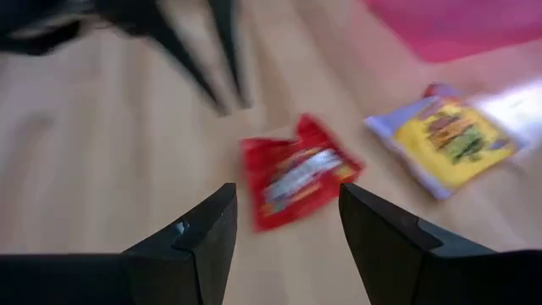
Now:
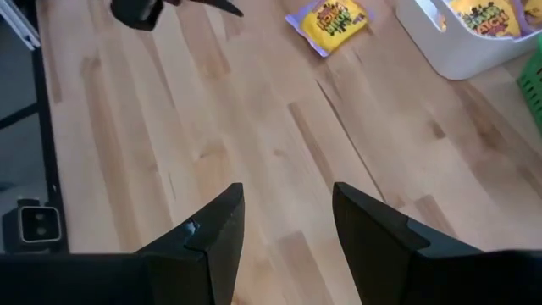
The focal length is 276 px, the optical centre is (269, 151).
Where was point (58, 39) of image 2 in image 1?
[11, 79]
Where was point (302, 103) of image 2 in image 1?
hidden
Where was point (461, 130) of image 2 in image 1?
out of view
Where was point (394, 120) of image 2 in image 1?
out of view
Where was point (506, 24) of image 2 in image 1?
out of view
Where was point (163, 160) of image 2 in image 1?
out of view
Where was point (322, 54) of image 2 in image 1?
[438, 192]
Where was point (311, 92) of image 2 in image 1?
hidden
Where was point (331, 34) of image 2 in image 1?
[453, 161]
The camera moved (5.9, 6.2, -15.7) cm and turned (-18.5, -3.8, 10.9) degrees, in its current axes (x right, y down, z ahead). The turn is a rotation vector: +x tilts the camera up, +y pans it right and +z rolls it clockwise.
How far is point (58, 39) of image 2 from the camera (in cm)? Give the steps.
Match in image 1: (11, 79)
Lens distortion: small
With the camera's turn undone = (11, 79) rotated by (18.5, 3.8, -10.9) degrees = (-1, 35)
Disparity in x = -1 - 58 = -59 px
Pixels from centre = -1 - 269 = -270 px
Depth = (focal length * move right - pixels from centre * move ahead) / disparity = (276 * 5.9 - (-270) * (-15.7)) / (-59) = (1628.4 - 4239) / (-59) = -2610.6 / (-59) = 44.2 cm
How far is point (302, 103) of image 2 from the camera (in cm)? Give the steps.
Match in image 1: hidden, so can't triangulate
Depth by eye ~ 32.3 cm
